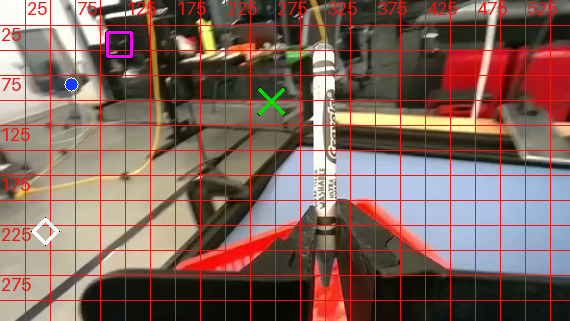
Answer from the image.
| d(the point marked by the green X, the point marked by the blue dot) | 2.4 meters |
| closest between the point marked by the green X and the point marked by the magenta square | the point marked by the magenta square |
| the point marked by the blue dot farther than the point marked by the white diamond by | 1.7 meters |
